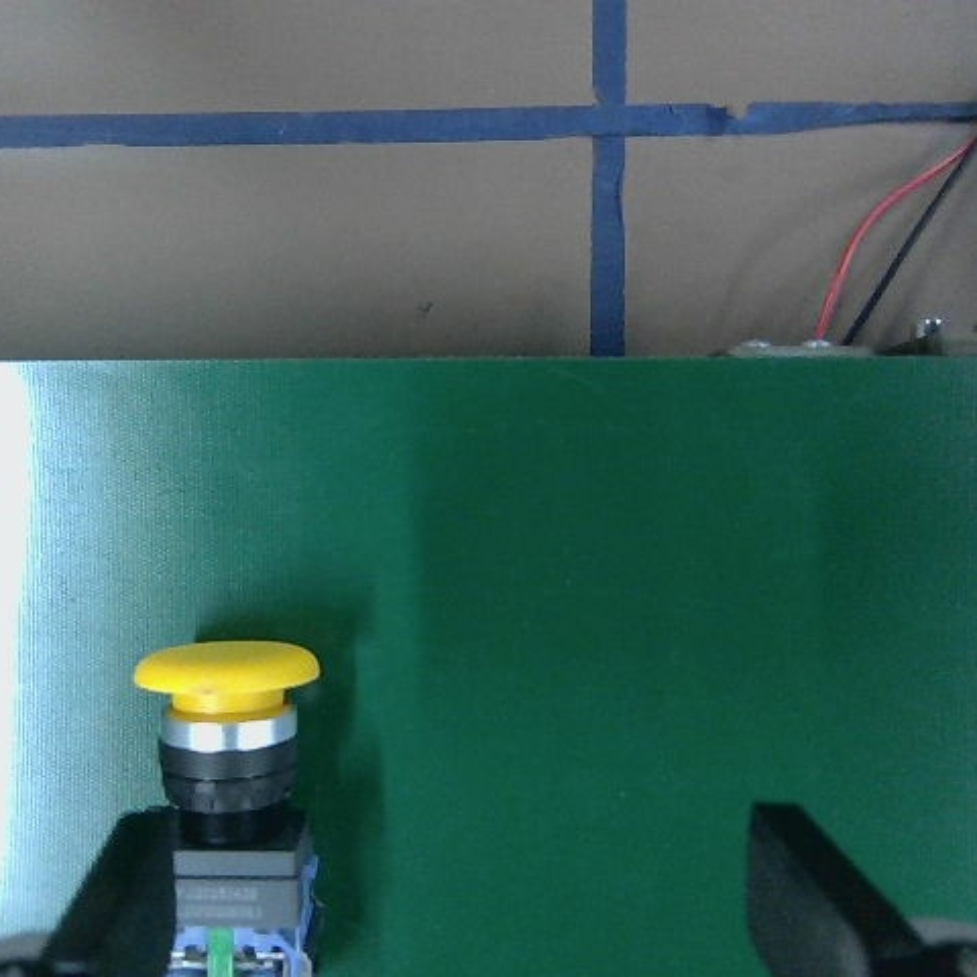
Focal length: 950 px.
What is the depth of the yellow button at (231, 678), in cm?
20.9
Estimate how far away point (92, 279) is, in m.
0.294
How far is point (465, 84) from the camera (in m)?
0.290
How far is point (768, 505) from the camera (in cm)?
21.8
